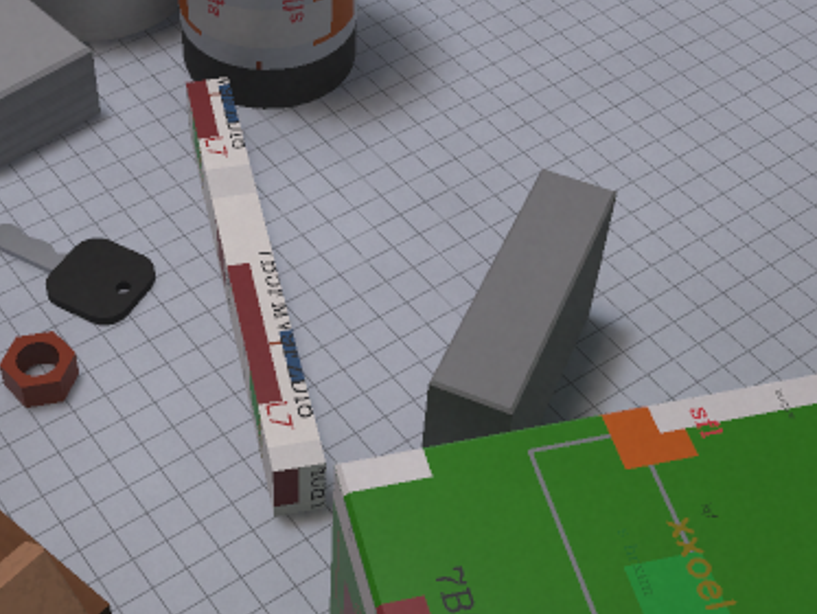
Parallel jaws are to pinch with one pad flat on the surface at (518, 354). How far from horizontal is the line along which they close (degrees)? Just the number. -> 90
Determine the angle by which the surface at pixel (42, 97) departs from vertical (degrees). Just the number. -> 0
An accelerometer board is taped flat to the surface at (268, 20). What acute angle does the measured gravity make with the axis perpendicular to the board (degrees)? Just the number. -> 90
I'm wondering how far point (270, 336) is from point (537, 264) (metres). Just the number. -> 0.07
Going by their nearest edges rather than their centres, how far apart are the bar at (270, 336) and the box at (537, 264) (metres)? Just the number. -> 0.02
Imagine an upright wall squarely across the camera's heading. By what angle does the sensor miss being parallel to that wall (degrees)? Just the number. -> 49
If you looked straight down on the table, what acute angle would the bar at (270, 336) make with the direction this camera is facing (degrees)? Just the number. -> 18
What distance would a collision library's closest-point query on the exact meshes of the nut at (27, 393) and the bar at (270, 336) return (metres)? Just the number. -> 0.04
